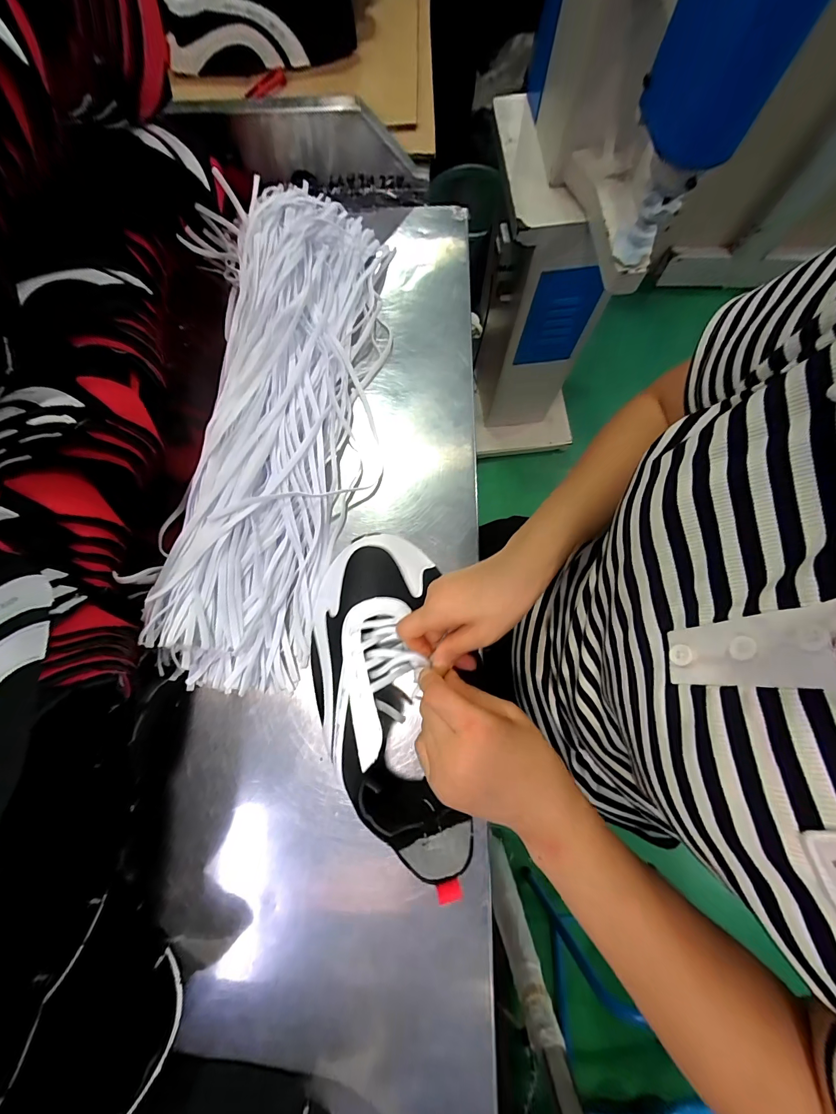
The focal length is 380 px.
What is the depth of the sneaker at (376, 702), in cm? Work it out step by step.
Edges: (383, 534), (427, 884)
True size across the view ≈ 31.3 cm
Size in pixels = sqrt((427 - 383)^2 + (884 - 534)^2) = 353 px
Depth = focal length * true size / size in pixels = 380 * 31.3 / 353 = 33.7 cm
